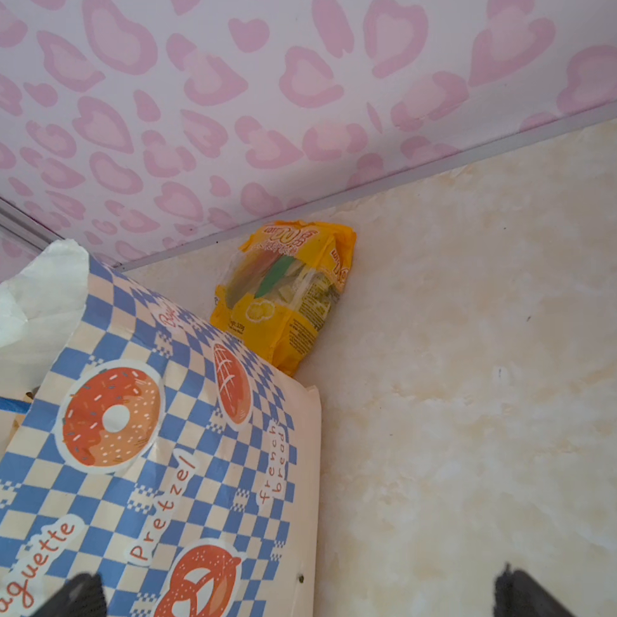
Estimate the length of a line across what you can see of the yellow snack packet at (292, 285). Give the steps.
Real size ≈ 11.5 cm
Endpoints: (242, 257), (331, 308)
Apparent size = √((331 - 242)² + (308 - 257)²) = 103 px
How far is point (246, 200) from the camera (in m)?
0.589
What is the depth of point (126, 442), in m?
0.206
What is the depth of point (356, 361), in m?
0.418
